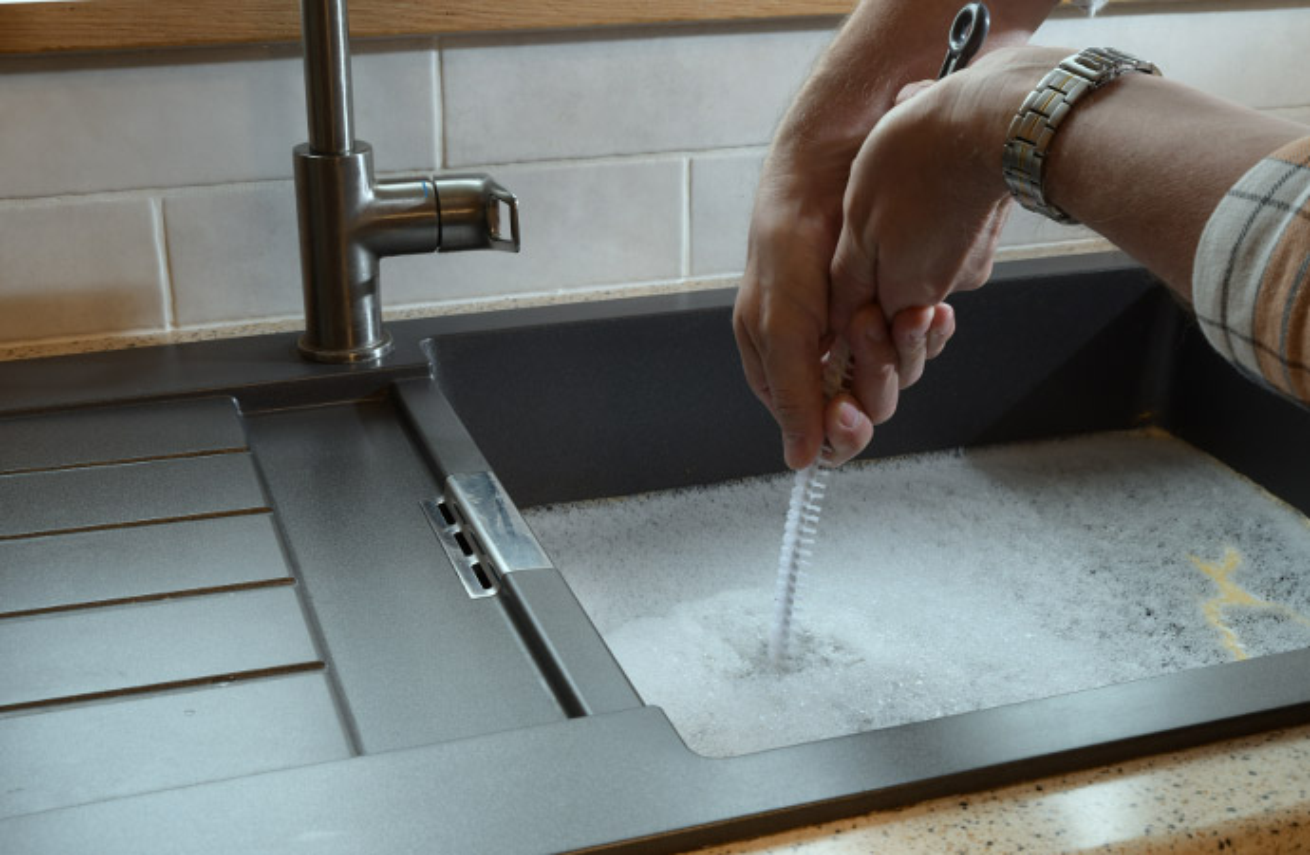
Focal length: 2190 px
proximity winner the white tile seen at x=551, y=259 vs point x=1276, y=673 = Point x=1276, y=673
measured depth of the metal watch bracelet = 853 mm
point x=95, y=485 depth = 1026 mm
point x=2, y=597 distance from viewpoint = 927 mm
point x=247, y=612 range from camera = 927 mm
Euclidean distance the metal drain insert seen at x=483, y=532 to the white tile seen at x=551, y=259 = 326 mm
